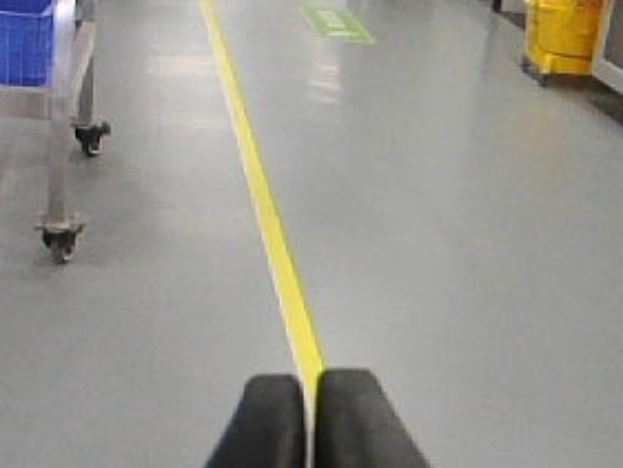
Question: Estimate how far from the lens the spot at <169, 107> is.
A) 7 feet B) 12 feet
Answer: B)

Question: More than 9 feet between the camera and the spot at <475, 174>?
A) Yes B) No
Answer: A)

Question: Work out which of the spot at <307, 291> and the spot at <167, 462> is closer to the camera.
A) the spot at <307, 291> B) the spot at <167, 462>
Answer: B)

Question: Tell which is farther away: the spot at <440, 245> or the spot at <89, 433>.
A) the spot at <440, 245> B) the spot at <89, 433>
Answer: A)

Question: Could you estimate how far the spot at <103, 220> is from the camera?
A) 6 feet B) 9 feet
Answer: B)

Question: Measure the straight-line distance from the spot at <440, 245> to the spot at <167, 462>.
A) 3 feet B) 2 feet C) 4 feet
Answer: C)

